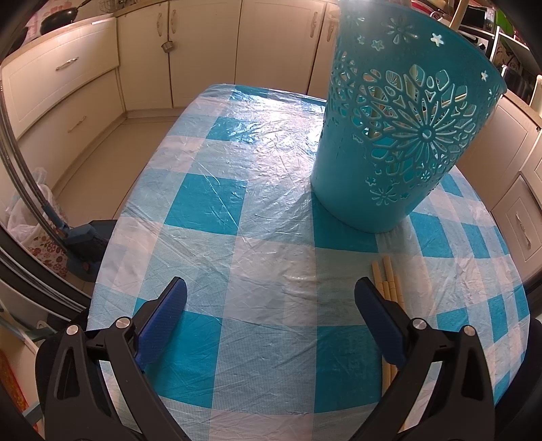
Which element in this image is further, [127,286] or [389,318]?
[127,286]

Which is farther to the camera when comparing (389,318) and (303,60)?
(303,60)

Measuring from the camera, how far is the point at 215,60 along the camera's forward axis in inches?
30.62

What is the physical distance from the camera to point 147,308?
76mm

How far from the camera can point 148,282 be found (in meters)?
0.112

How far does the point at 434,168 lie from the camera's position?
0.094 meters

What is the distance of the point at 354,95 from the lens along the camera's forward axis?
9.5 cm

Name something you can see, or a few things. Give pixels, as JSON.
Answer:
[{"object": "mop", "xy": [81, 237]}]

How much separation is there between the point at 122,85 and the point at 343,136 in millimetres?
1394

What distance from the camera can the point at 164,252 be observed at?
127mm

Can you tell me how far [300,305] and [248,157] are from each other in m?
0.143

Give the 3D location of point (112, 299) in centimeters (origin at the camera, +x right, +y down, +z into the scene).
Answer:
(-10.1, 5.0, 9.9)

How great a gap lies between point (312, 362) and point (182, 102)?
49.74 inches

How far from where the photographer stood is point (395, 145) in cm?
9.5

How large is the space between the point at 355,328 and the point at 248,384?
0.074 meters

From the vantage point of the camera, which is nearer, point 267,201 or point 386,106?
point 386,106

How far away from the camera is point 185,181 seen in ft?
0.548

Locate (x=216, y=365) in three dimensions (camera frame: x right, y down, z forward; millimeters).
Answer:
(-29, 79, 91)
